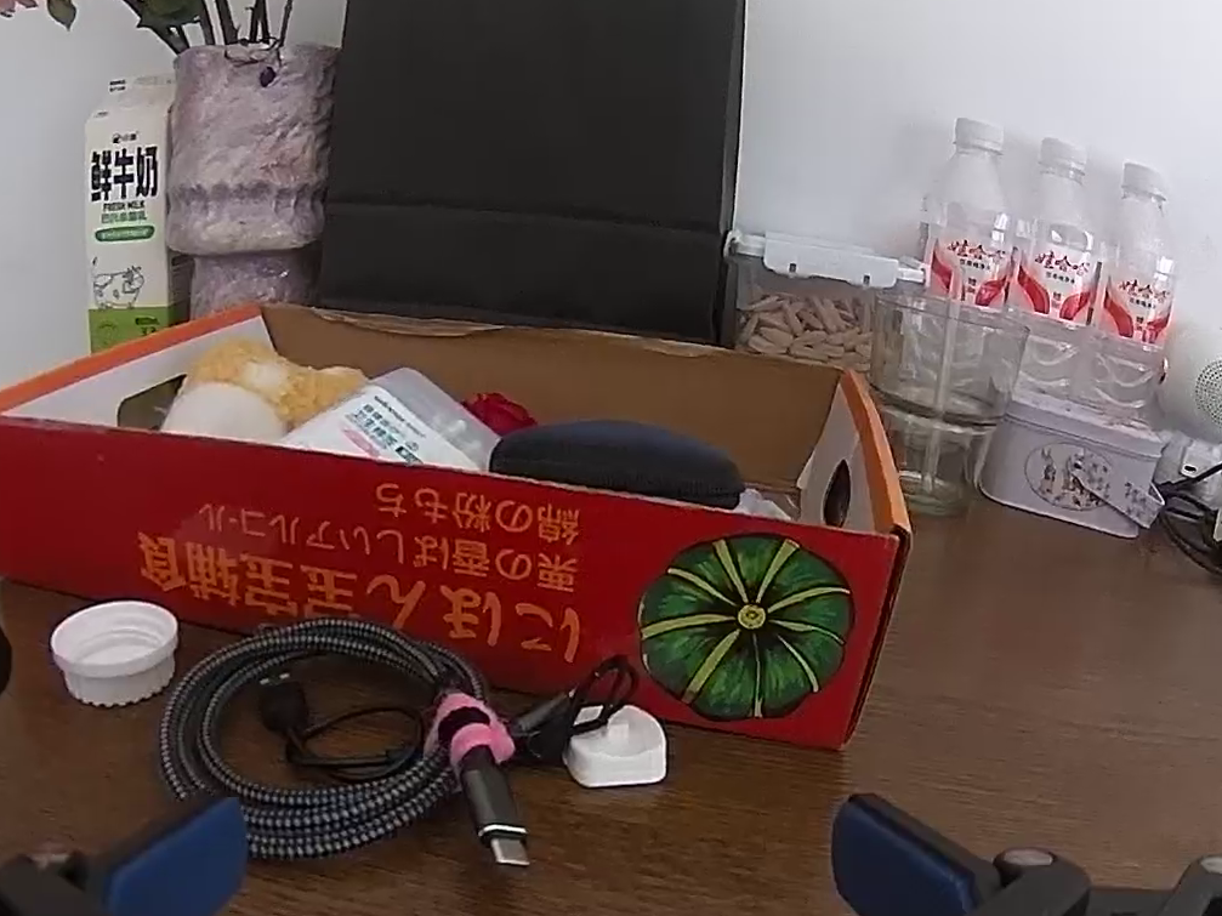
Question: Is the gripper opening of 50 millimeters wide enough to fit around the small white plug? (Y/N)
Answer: Y

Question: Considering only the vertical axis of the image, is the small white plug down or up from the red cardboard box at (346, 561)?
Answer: down

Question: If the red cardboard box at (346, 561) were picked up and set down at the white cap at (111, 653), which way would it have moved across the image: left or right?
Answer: left

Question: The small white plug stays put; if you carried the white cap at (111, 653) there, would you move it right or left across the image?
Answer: right

